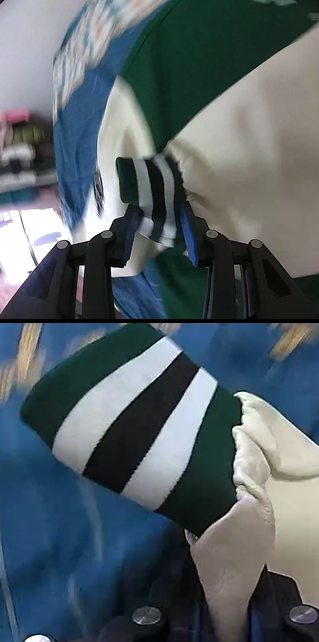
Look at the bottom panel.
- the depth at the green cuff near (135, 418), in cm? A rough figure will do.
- The camera is 8 cm from the green cuff near (135, 418).
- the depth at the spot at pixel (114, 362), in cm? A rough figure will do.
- The camera is 8 cm from the spot at pixel (114, 362).
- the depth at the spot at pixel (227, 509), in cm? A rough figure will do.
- The camera is 8 cm from the spot at pixel (227, 509).
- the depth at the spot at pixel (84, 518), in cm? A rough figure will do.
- The camera is 21 cm from the spot at pixel (84, 518).
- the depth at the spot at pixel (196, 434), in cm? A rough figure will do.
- The camera is 9 cm from the spot at pixel (196, 434).
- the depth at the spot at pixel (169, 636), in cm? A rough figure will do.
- The camera is 7 cm from the spot at pixel (169, 636).
